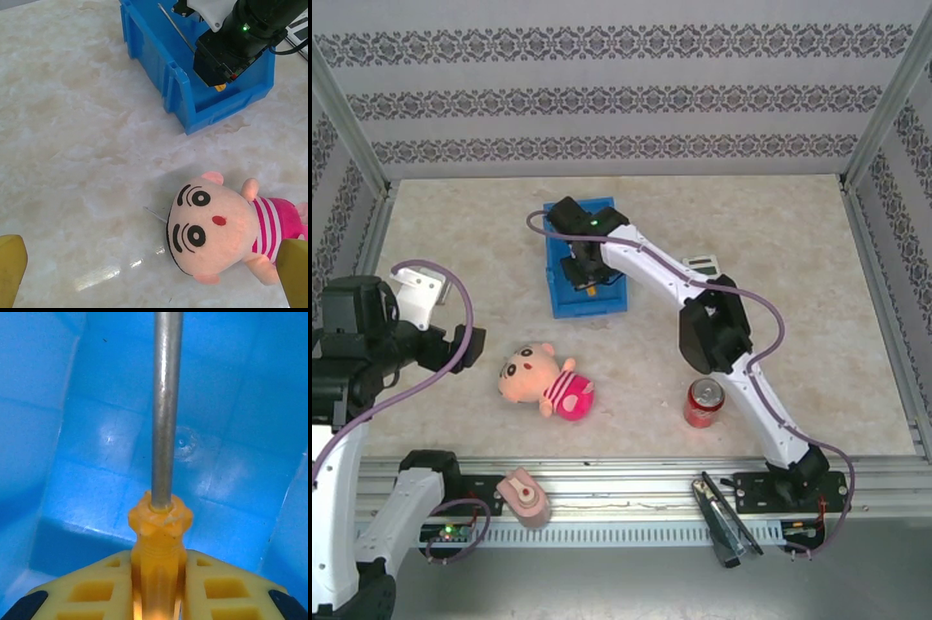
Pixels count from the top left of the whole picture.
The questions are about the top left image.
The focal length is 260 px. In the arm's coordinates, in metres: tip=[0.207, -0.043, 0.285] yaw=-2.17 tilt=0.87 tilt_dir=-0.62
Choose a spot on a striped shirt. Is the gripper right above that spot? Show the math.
Striped shirt: at (267, 226)
Where the gripper would land: (147, 263)
Gap right in the image ≈ 0.140 m
Gap up in the image ≈ 0.039 m
Image right, in the arm's axes = (cos(yaw), sin(yaw)) = (cos(-2.17), sin(-2.17)) = (-0.564, -0.826)
Image up, in the arm's axes = (-sin(yaw), cos(yaw)) = (0.826, -0.564)
Move = gap right × image right + gap up × image up = 0.140 × (-0.564, -0.826) + 0.039 × (0.826, -0.564) = (-0.047, -0.138) m
New position = tip + move = (0.207, -0.043) + (-0.047, -0.138) = (0.160, -0.181) m
Length of the move = √((-0.047)² + (-0.138)²) = 0.146 m
Lined up (within 0.02 m)? 0.146 ≥ 0.02, so no
